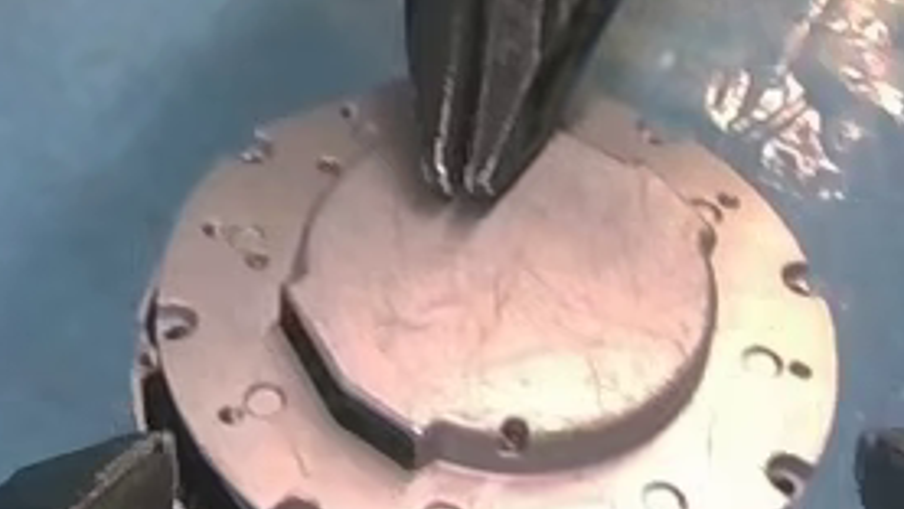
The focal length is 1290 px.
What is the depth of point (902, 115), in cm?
26.6
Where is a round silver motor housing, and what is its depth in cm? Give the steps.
Position in the image: (494, 445)
Endpoints: (139, 401), (830, 433)
Span in pixels = √((830 - 139)² + (433 - 401)²) = 692 px
Actual span ≈ 8.9 cm
Depth = focal length × actual span / span in pixels = 1290 × 8.9 / 692 = 16.6 cm
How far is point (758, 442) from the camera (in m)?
0.16
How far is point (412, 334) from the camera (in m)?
0.16
